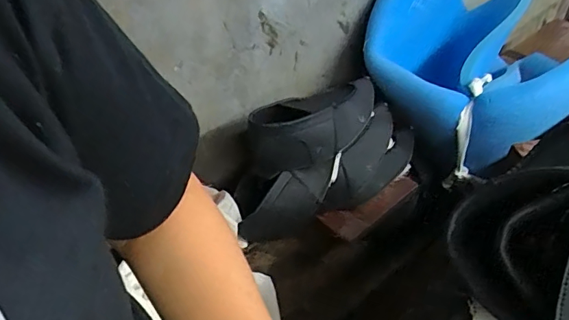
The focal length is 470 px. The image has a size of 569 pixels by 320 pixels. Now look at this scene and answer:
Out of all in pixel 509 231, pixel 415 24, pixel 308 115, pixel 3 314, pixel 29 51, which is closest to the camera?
pixel 3 314

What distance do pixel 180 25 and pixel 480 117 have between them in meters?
0.508

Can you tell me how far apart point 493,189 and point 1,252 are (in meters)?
0.306

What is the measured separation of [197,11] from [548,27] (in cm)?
114.1

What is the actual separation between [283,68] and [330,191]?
262 millimetres

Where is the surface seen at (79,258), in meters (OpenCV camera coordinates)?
(-0.079, 0.038, 0.181)

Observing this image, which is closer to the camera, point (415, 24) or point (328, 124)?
point (328, 124)

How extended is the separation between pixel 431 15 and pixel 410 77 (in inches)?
10.17

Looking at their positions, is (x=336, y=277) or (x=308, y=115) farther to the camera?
(x=336, y=277)

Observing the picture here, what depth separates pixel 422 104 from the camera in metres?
0.853

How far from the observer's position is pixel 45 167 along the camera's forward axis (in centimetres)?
17.5

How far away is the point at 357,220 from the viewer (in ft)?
2.623

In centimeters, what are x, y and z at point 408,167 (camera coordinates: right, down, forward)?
(23.6, 1.5, 89.4)

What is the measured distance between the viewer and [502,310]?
1.115 feet

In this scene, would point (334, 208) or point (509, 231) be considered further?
point (334, 208)

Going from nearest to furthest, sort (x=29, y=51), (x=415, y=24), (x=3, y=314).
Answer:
(x=3, y=314)
(x=29, y=51)
(x=415, y=24)

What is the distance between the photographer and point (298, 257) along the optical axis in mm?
843

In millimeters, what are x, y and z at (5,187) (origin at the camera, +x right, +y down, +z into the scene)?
(-95, 9, 160)

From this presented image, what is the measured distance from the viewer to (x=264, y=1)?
0.794 m

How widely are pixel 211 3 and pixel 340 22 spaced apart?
328 millimetres

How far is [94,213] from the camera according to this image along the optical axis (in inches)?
7.54

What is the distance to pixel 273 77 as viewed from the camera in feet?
2.921

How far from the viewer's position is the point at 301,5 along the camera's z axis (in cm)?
86.5
